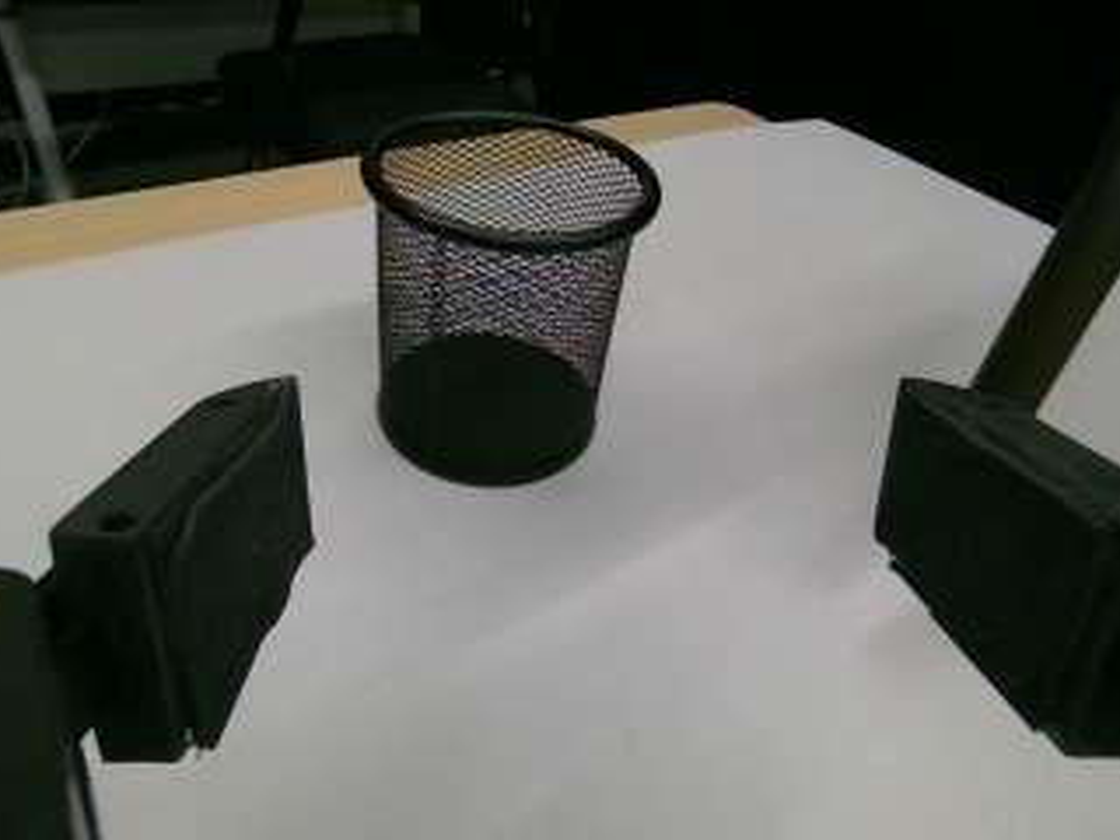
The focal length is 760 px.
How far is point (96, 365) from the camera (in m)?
0.286
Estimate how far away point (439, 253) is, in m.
0.209
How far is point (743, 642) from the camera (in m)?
0.231
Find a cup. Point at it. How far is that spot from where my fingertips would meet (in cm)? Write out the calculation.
Where the fingertips would meet: at (614, 434), depth ≈ 11.2 cm
Cup: at (516, 197), depth ≈ 26.4 cm
Forward = object depth - fingertip depth = 26.4 - 11.2 = 15.2 cm
Right of the fingertips ≈ -2.0 cm
Down from the fingertips ≈ -7.9 cm
Distance = √(forward² + right² + down²) = √(15.2² + (-2.0)² + (-7.9)²) = 17.2 cm
